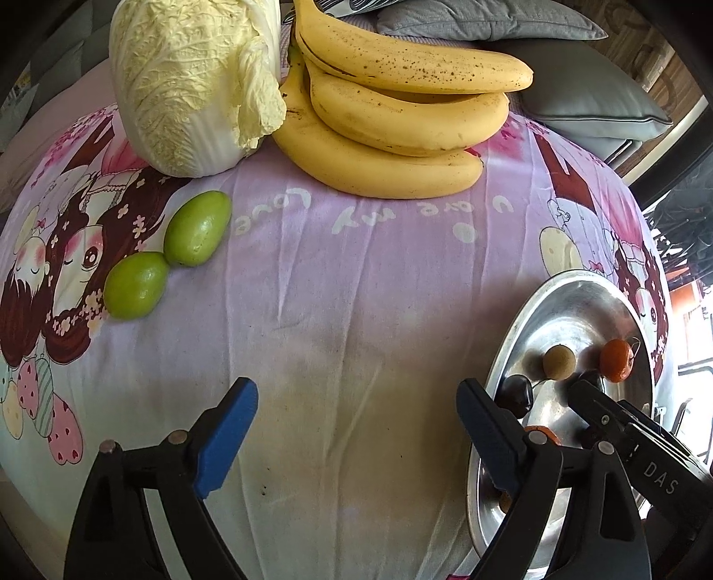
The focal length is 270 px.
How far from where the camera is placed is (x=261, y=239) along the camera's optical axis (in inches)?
6.50

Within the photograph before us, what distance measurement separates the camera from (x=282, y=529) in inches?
4.63

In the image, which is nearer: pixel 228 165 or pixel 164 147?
pixel 164 147

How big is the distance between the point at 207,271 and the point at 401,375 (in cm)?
13.7

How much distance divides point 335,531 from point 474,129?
271mm

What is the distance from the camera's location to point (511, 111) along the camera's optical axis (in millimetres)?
266

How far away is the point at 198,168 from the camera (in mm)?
152

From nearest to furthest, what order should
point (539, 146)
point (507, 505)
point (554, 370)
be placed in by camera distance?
point (507, 505) < point (554, 370) < point (539, 146)

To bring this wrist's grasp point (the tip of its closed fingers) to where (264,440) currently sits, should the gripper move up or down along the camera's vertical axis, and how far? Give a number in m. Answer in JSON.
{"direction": "down", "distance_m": 0.040}

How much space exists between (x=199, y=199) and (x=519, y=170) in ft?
0.925

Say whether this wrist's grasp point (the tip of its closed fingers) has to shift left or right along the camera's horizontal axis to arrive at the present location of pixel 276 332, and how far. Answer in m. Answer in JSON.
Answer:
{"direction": "left", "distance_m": 0.045}

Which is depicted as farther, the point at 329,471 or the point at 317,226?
the point at 317,226

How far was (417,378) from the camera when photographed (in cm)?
15.1

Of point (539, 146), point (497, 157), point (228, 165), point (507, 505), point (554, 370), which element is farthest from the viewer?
point (539, 146)

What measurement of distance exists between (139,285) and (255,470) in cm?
12.9

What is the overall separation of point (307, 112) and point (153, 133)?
100 millimetres

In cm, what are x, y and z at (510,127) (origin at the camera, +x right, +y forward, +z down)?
(18.8, 24.0, -21.7)

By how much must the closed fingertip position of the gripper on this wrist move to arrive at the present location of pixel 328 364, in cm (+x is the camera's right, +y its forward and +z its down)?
(-1.5, 2.0, -0.2)

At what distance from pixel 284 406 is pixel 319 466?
40 mm

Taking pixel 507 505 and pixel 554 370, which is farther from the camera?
pixel 554 370

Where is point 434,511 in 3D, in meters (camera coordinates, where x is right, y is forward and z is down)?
(0.048, 0.128, 0.125)

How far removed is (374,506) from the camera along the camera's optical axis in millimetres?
127

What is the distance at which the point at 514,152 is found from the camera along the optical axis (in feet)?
0.734

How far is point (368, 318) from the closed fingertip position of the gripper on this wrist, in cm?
4.0

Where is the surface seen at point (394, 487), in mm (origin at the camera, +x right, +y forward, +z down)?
(22, 132, 104)

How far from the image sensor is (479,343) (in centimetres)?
15.8

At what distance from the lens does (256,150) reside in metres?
0.181
